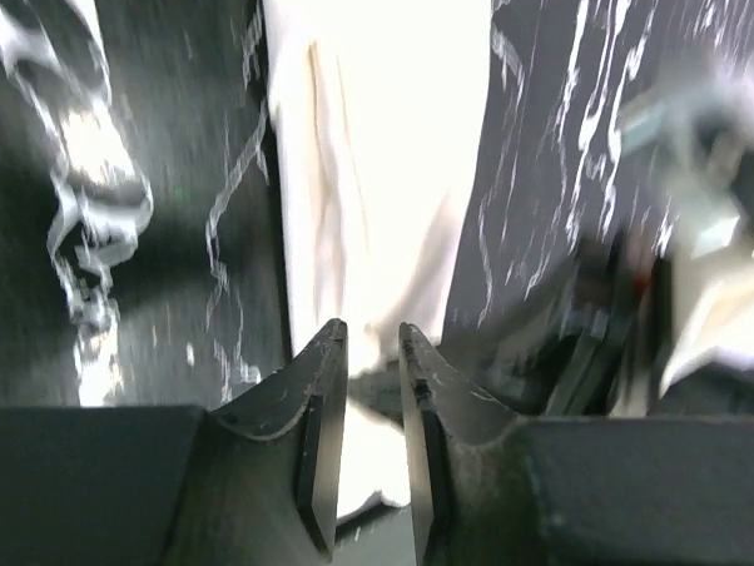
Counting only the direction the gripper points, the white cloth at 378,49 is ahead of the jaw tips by 4.2 in.
